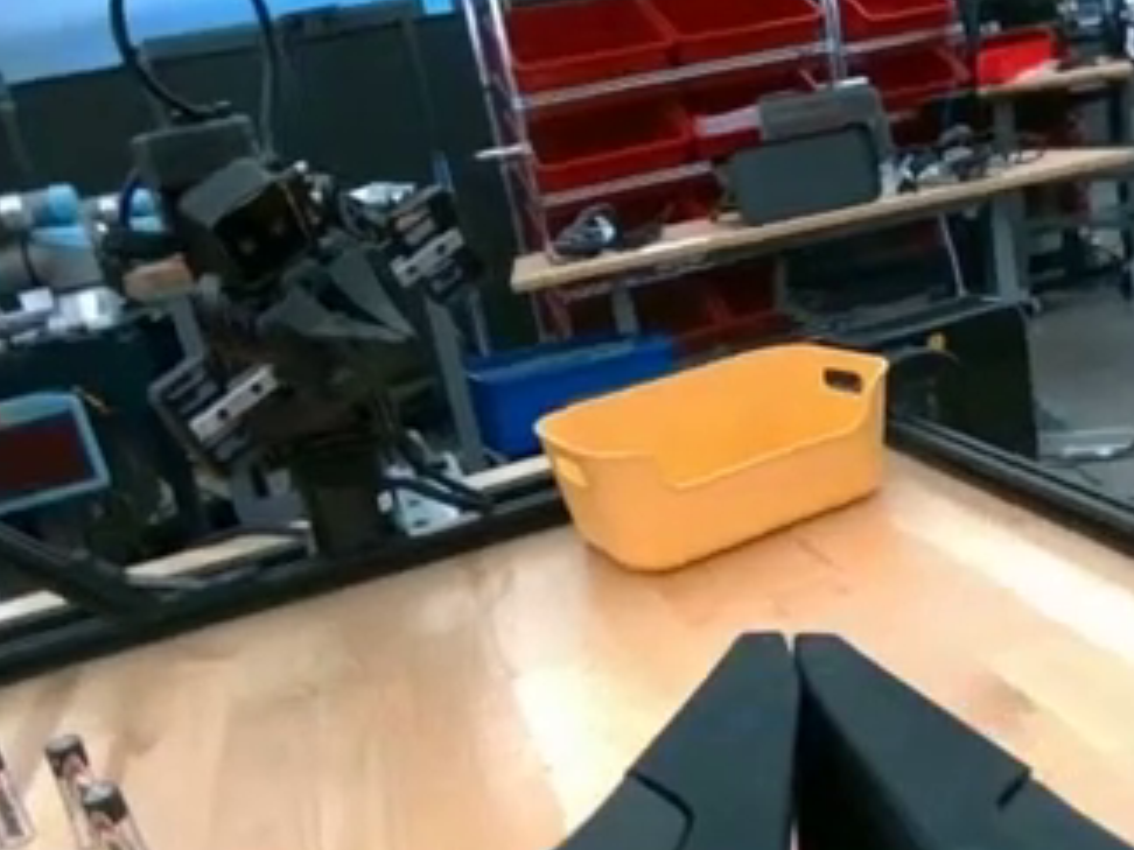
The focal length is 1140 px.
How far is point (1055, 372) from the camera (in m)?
3.81
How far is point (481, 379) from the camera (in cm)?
296.6
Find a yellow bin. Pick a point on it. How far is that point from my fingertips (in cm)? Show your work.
Where the fingertips would meet: at (795, 671), depth: about 10.9 cm
Yellow bin: at (736, 431), depth: about 78.7 cm
Forward = object depth - fingertip depth = 78.7 - 10.9 = 67.8 cm
Right of the fingertips: about 2.5 cm
Down from the fingertips: about -5.0 cm
Straight-line distance = sqrt(forward^2 + right^2 + down^2) = sqrt(67.8^2 + 2.5^2 + (-5.0)^2) = 68.0 cm
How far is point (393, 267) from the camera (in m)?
0.57
